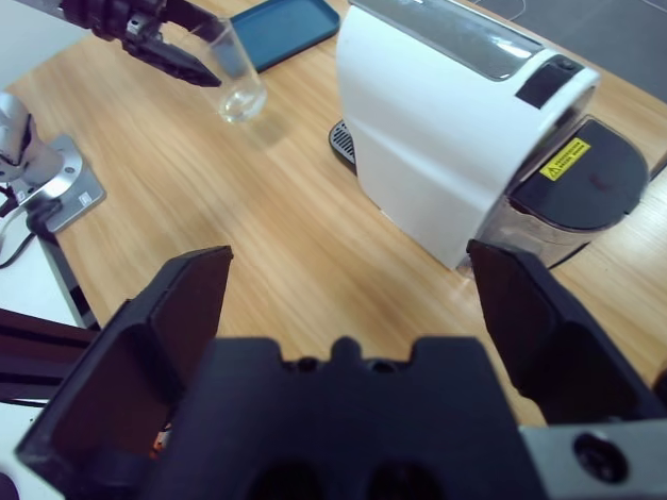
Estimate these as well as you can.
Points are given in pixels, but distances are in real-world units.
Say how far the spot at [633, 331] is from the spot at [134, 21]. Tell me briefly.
Around 615 millimeters, point to point.
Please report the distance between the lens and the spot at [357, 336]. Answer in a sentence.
It's about 368 millimeters away.
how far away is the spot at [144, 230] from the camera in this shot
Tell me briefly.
Approximately 477 millimeters.
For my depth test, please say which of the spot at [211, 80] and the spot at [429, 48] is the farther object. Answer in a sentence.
The spot at [211, 80] is further.
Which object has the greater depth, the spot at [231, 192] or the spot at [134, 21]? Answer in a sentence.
The spot at [231, 192] is the farther one.
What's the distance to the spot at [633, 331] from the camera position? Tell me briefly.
Maybe 326 millimeters.
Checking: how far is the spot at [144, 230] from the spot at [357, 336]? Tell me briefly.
352 millimeters or so.
